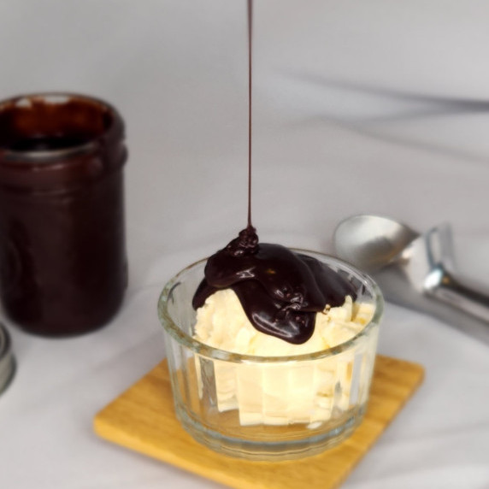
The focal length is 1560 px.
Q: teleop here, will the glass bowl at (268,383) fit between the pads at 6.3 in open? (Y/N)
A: Y
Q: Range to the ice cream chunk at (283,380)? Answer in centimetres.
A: 68.5 cm
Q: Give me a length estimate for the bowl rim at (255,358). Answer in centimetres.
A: 9.9 cm
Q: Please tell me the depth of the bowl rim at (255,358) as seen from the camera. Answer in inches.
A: 26.6 in
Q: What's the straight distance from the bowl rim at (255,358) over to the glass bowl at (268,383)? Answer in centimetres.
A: 1.7 cm
